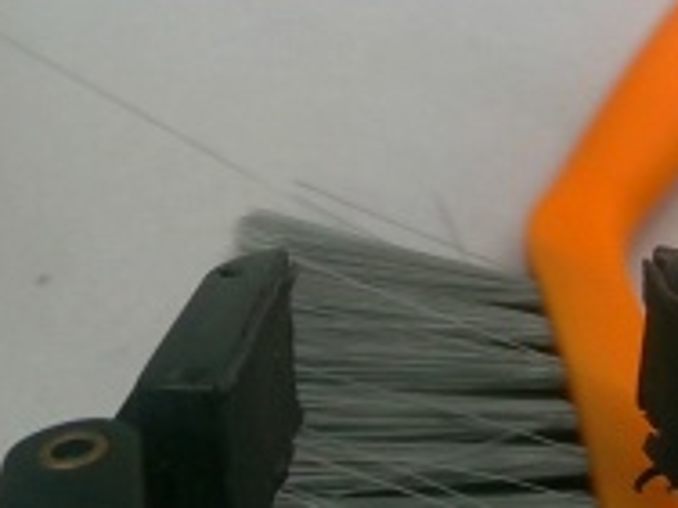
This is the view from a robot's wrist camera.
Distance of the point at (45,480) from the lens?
About 6.4 cm from the camera.

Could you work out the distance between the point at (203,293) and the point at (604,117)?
Around 11.6 cm, point to point.

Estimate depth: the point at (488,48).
19.5 cm, roughly.

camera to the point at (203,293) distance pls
Maybe 9.0 cm.

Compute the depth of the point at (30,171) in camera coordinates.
20.5 cm or so.

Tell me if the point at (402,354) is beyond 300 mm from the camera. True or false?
false

